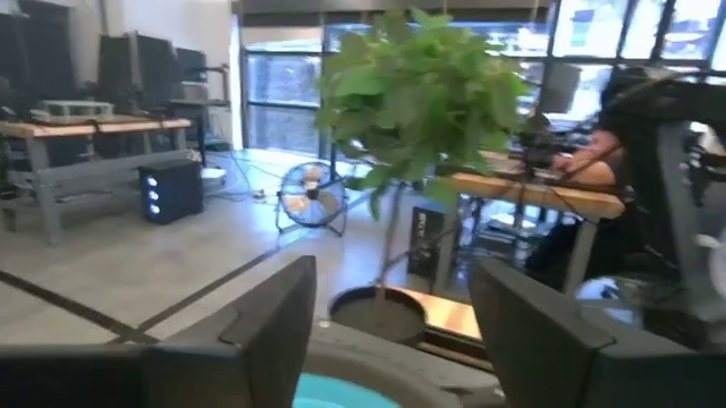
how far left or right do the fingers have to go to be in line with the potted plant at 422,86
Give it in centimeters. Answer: right by 3.4 centimeters
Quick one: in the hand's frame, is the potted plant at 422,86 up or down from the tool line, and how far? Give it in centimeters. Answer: up by 4.6 centimeters
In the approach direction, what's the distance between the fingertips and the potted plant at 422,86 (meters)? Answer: 0.210 meters
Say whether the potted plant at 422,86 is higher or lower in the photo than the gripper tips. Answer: higher
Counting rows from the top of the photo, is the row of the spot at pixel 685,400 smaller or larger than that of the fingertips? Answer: larger
